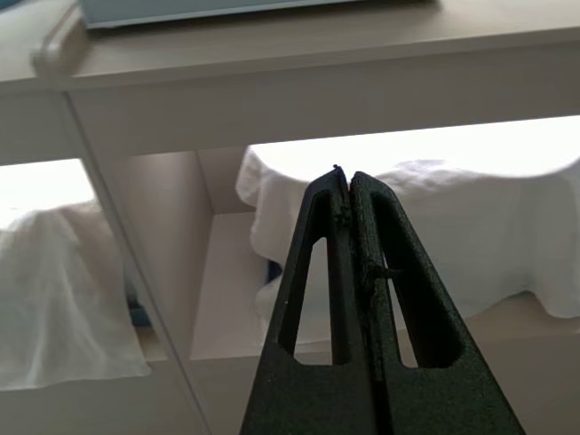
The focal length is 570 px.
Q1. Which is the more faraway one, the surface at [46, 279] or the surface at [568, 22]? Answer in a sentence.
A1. Of the surface at [46, 279] and the surface at [568, 22], the one farther from the camera is the surface at [46, 279].

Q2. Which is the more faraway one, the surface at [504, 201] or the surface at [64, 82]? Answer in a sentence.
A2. Of the surface at [504, 201] and the surface at [64, 82], the one farther from the camera is the surface at [504, 201].

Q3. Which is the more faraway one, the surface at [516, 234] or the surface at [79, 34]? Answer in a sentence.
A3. Of the surface at [516, 234] and the surface at [79, 34], the one farther from the camera is the surface at [516, 234].

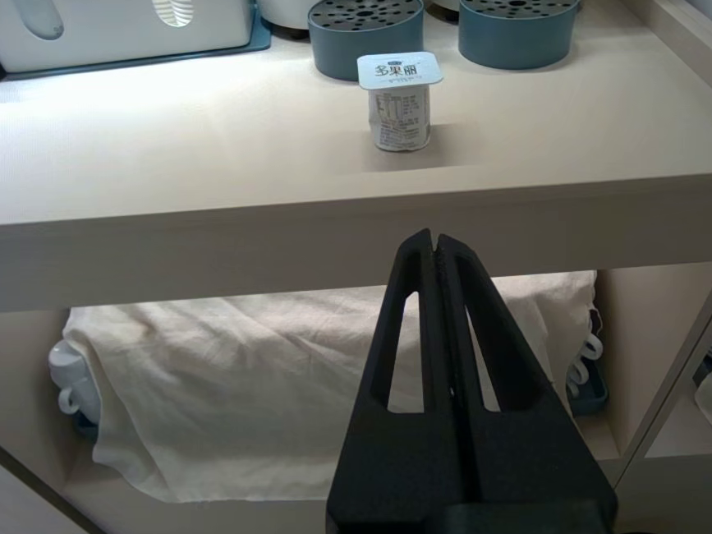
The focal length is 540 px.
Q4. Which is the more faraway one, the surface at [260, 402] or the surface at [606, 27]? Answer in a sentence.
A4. Of the surface at [260, 402] and the surface at [606, 27], the one farther from the camera is the surface at [260, 402].

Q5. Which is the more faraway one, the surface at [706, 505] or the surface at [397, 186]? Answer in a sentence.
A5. Of the surface at [706, 505] and the surface at [397, 186], the one farther from the camera is the surface at [706, 505].

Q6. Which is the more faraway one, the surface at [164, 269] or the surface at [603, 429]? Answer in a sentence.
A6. Of the surface at [164, 269] and the surface at [603, 429], the one farther from the camera is the surface at [603, 429].

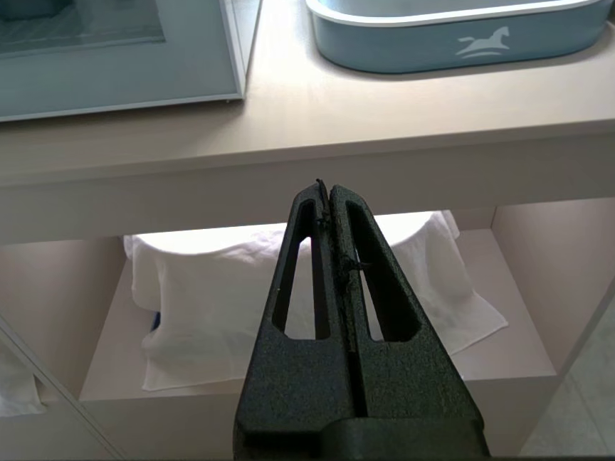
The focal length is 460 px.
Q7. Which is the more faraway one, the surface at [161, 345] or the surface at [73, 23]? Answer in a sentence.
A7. Of the surface at [161, 345] and the surface at [73, 23], the one farther from the camera is the surface at [161, 345].

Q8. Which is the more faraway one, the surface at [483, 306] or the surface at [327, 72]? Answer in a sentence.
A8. Of the surface at [483, 306] and the surface at [327, 72], the one farther from the camera is the surface at [483, 306].

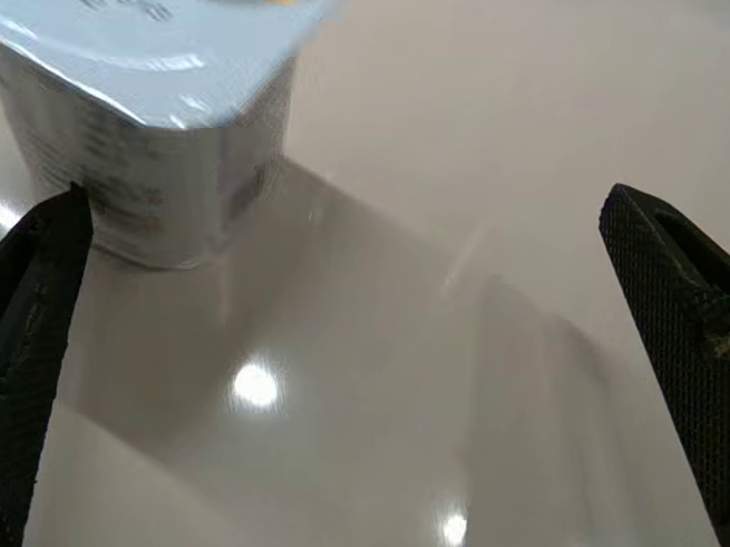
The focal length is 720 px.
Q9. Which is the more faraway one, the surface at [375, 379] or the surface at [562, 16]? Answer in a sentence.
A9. Of the surface at [375, 379] and the surface at [562, 16], the one farther from the camera is the surface at [562, 16].

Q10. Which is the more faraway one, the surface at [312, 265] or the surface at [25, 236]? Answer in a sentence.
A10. Of the surface at [312, 265] and the surface at [25, 236], the one farther from the camera is the surface at [312, 265].

